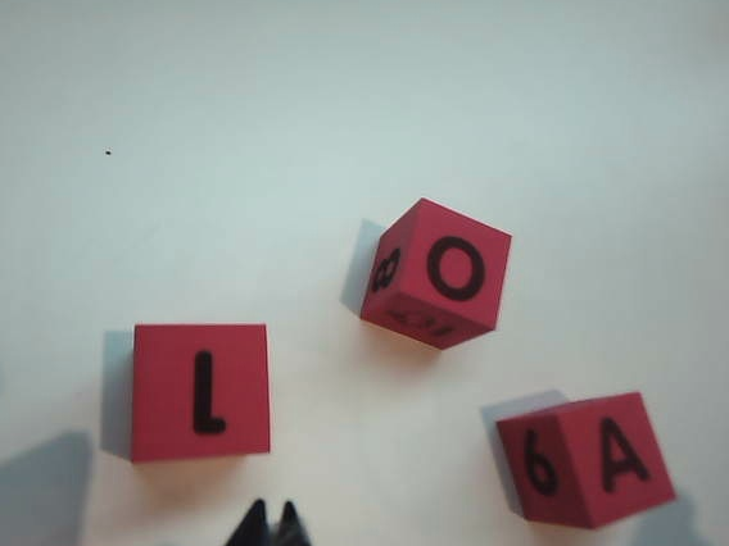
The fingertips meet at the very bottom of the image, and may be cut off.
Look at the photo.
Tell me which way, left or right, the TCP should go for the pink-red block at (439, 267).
Right

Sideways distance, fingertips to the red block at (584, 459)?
Right by 4.8 inches

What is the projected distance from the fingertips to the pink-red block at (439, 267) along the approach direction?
Roughly 7.0 inches

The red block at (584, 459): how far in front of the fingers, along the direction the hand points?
Roughly 5.1 inches

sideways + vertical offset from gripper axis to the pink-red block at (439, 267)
Right by 2.3 inches; down by 1.6 inches

